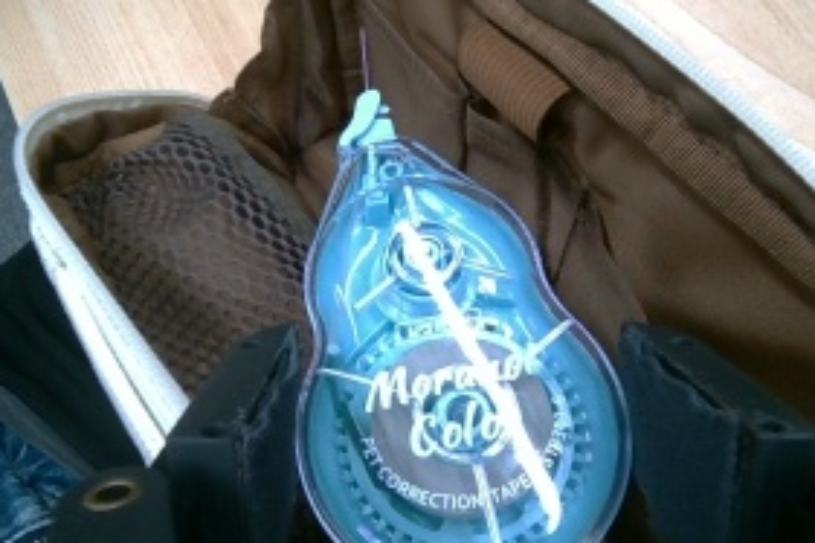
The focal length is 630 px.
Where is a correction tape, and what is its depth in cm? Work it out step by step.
Location: (462, 425)
Opposite edges: (317, 346), (596, 346)
Apparent span = 596 - 317 = 279 px
Physical span ≈ 3.8 cm
Depth = focal length * physical span / apparent span = 630 * 3.8 / 279 = 8.6 cm
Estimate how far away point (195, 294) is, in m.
0.146
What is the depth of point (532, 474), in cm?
7.9
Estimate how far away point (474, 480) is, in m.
0.079
